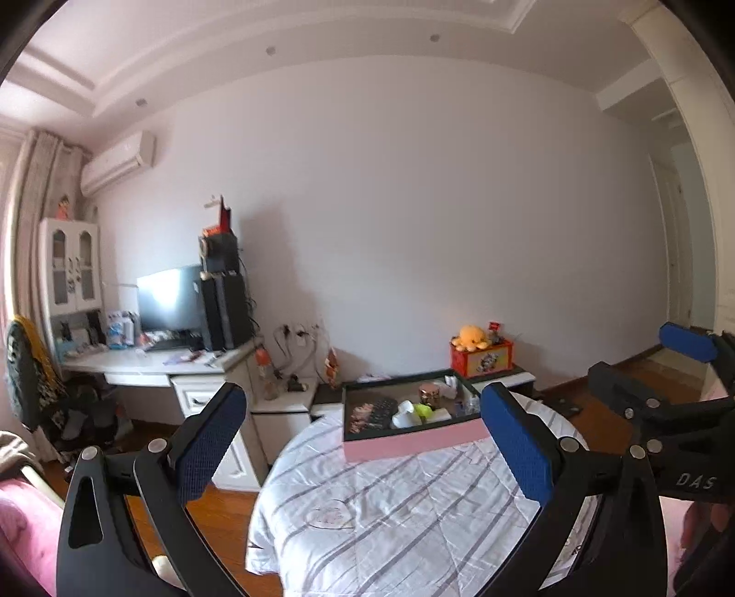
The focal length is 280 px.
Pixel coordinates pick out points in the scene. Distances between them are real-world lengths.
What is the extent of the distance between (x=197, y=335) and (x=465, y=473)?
1.565 m

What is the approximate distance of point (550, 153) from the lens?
1528 millimetres

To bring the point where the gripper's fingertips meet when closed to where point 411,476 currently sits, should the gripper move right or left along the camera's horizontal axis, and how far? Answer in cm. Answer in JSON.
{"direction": "right", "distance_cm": 8.1}

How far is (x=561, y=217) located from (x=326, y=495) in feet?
6.880

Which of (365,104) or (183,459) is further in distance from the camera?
(365,104)

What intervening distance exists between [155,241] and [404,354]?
1.810 m

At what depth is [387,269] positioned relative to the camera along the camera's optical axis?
61.69 inches

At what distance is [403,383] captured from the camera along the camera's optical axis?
66.5cm

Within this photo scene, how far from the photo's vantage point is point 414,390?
0.665m

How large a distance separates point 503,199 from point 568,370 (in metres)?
1.331

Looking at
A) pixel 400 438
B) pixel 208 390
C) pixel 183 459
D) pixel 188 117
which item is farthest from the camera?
pixel 188 117

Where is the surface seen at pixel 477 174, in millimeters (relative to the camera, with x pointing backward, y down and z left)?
(-1537, -802, -735)

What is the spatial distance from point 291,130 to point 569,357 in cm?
246.6

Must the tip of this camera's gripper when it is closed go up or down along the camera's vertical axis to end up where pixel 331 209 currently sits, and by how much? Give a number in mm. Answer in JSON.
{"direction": "up", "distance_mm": 559}

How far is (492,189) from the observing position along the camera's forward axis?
154.5cm

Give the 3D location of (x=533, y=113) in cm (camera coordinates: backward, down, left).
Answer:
(-149.8, -144.6, -132.3)

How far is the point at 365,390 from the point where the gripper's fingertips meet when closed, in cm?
55.9

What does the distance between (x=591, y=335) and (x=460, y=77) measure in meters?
2.163

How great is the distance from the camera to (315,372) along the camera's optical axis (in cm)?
159.6

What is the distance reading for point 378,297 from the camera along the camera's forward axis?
157.7 centimetres

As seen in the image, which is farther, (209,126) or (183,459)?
(209,126)

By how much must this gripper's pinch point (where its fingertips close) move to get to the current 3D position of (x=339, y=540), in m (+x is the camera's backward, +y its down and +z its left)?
(-0.127, 0.261, 0.026)

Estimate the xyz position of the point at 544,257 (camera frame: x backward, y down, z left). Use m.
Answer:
(-1.581, -0.296, -1.223)

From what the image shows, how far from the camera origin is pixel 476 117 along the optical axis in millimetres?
1504

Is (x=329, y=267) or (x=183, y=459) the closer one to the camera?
(x=183, y=459)

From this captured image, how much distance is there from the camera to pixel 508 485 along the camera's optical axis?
30.4cm

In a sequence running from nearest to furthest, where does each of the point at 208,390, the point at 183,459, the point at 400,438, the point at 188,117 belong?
the point at 183,459, the point at 400,438, the point at 208,390, the point at 188,117
